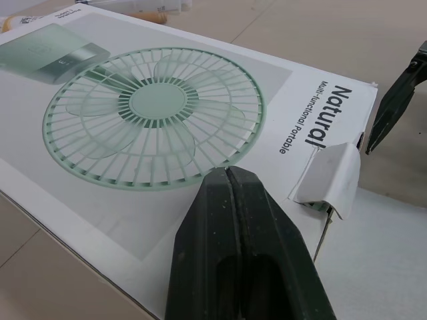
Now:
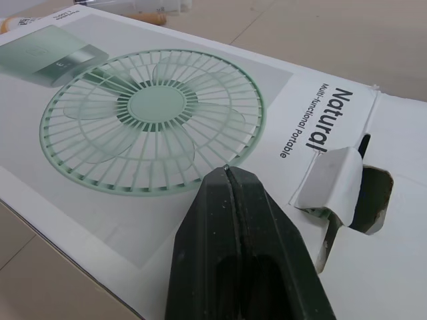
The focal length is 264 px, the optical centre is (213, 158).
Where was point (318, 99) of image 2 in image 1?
[317, 96]
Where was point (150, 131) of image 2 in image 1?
[151, 127]
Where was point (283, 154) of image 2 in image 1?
[283, 150]
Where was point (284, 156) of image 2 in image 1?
[283, 152]
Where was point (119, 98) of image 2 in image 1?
[120, 95]
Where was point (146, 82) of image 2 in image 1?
[147, 79]
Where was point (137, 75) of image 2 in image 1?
[138, 73]
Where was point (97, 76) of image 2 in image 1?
[99, 73]
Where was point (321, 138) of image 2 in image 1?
[320, 134]
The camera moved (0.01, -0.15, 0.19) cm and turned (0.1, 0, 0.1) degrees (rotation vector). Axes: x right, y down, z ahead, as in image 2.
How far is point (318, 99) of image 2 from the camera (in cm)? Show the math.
Same point in image 1: (317, 96)
Lens distortion: small
Corrected for the turn = (317, 96) rotated by (-0.1, 0, -0.1) degrees = (317, 96)
Disparity in y = 96 - 99 = -3 px, too small to triangulate
Estimated depth ≈ 14.0 cm
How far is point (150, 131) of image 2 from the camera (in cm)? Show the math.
Same point in image 1: (151, 127)
Lens distortion: small
Corrected for the turn = (151, 127) rotated by (-0.1, 0, -0.1) degrees = (151, 128)
Disparity in y = 128 - 131 = -3 px, too small to triangulate
Estimated depth ≈ 12.6 cm
